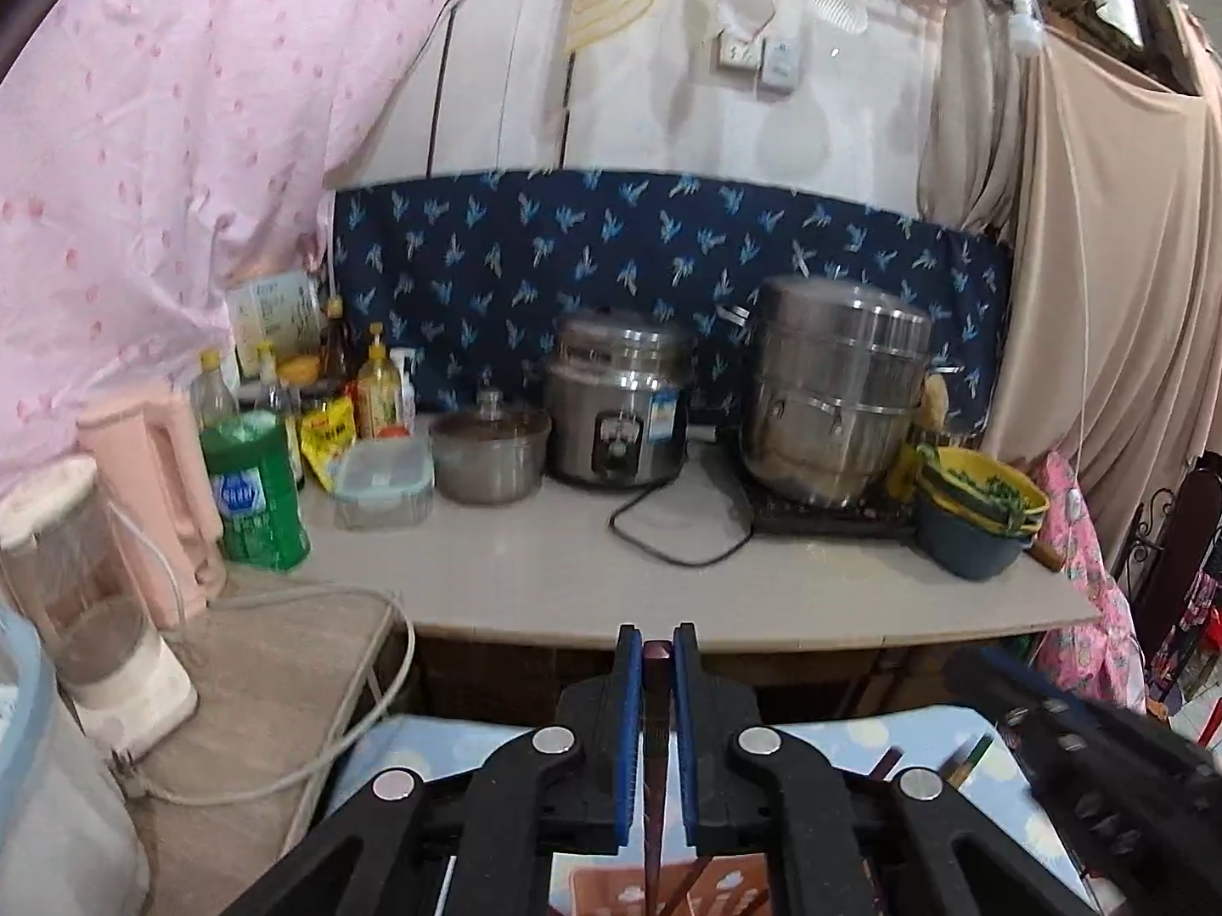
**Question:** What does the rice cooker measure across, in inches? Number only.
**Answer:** 8.7

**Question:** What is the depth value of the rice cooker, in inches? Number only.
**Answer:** 29.7

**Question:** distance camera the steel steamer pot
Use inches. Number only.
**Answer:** 26.5

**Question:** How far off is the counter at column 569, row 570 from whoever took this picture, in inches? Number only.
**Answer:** 25.3

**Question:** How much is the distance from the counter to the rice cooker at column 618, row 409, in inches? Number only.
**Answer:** 9.9

